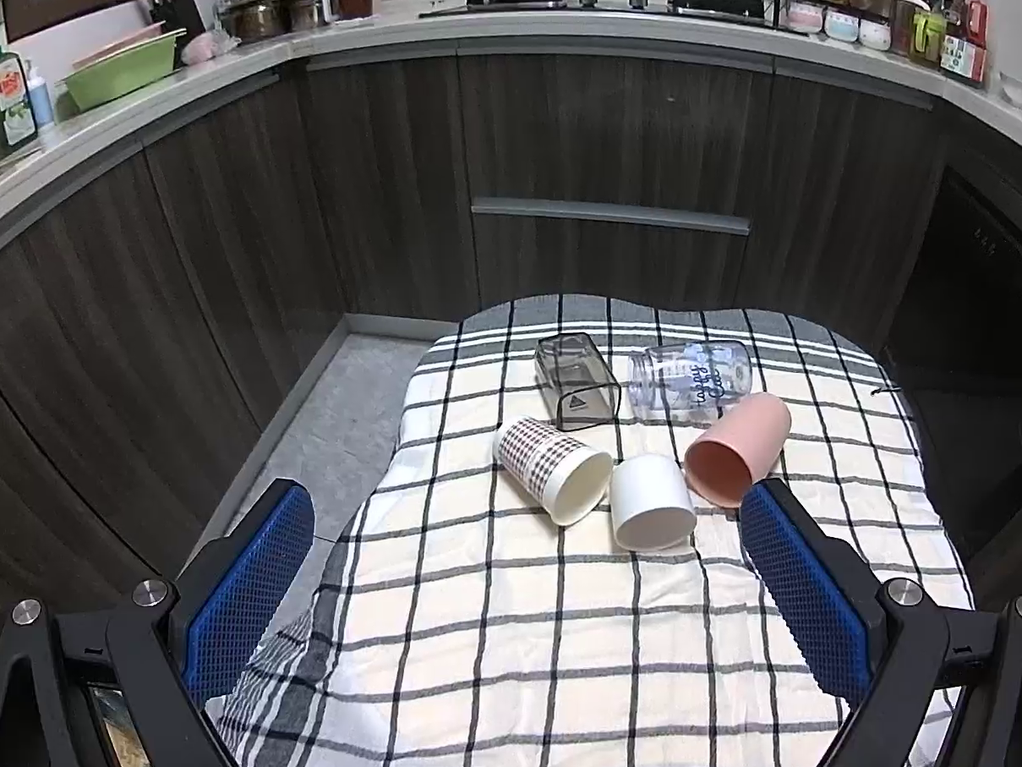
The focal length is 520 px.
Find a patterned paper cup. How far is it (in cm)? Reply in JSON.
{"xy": [552, 470], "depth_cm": 40.9}
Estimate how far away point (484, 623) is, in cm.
36.3
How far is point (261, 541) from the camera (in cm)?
8.3
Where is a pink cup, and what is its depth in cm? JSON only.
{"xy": [738, 445], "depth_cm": 40.6}
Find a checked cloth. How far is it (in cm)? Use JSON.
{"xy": [533, 650], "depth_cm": 34.3}
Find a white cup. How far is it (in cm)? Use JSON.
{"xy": [652, 502], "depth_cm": 37.8}
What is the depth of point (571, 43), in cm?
82.8
